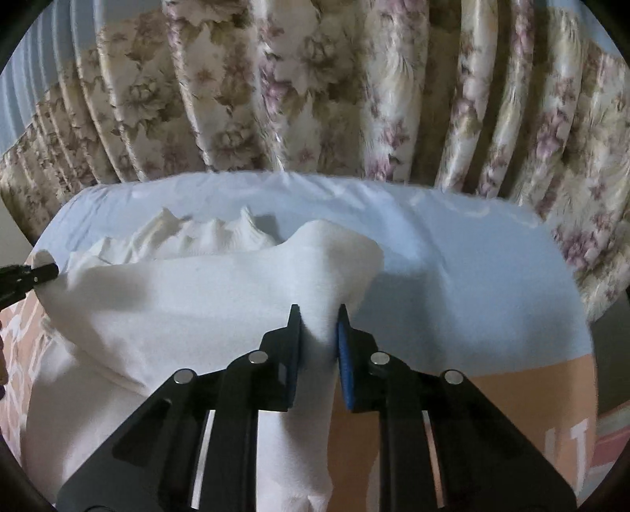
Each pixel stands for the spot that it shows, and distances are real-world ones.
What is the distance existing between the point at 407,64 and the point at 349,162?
0.931 ft

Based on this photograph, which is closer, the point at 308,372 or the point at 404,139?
the point at 308,372

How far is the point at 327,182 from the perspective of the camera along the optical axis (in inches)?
11.95

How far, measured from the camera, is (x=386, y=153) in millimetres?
410

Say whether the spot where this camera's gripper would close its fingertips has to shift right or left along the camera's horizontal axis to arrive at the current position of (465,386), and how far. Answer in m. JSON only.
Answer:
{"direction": "right", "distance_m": 0.046}

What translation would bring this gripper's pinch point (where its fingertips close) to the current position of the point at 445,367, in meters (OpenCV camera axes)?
(0.097, 0.050, 0.020)

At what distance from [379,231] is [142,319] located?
0.802 feet

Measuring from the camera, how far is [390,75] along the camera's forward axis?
0.991 ft

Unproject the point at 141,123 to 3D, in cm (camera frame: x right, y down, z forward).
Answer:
(-44.3, -32.7, 43.8)

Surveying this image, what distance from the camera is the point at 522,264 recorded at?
202mm

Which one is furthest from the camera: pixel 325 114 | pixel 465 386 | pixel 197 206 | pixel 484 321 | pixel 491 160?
pixel 325 114

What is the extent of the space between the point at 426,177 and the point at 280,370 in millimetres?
518

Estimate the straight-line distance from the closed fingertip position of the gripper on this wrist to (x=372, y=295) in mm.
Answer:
82

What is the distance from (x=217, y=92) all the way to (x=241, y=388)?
0.57 meters

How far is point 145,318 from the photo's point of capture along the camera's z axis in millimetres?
173

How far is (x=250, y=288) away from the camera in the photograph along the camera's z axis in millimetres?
188

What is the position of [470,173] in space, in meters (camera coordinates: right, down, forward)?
(0.311, -0.156, 0.397)

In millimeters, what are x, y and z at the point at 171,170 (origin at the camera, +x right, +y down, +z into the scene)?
(-416, -234, 586)

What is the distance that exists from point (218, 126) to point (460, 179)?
0.54 m

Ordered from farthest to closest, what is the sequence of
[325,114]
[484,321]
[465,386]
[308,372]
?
[325,114]
[484,321]
[308,372]
[465,386]

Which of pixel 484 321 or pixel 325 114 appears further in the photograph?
pixel 325 114

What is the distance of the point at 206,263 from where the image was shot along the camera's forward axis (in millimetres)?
206

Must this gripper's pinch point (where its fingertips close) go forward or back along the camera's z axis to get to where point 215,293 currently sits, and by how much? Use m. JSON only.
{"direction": "forward", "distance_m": 0.058}

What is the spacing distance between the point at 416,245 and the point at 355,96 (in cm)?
36.4

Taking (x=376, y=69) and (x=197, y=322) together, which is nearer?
(x=197, y=322)

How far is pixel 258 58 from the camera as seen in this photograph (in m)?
0.31

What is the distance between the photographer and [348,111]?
446 mm
